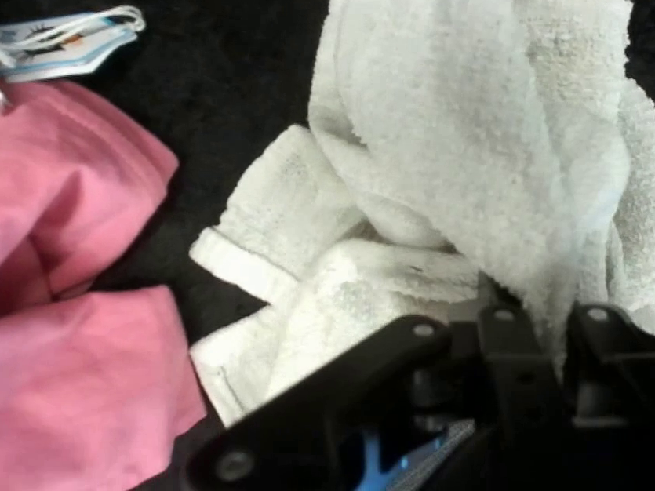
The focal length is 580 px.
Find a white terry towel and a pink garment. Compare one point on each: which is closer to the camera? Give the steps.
White terry towel: pixel (489, 162), depth ≈ 14.7 cm
Pink garment: pixel (56, 399), depth ≈ 18.7 cm
Compare the depths: 14.7 < 18.7
Closer to the camera: white terry towel
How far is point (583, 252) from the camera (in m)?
0.145
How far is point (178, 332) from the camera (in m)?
0.224
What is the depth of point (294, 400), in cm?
9.8
